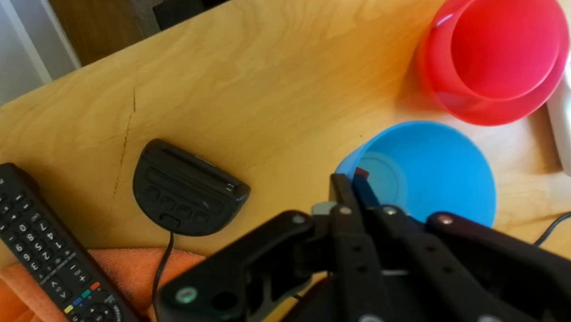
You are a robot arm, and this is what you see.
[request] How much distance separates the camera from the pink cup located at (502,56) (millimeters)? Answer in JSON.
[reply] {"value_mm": 251}
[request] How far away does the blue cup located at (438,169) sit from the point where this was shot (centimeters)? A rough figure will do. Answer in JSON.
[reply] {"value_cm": 20}
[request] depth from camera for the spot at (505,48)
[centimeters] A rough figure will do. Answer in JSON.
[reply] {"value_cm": 25}
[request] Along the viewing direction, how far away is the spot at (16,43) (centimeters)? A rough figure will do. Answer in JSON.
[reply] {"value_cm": 81}
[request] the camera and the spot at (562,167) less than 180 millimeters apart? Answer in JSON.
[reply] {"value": false}
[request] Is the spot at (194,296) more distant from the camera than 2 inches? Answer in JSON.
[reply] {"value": true}
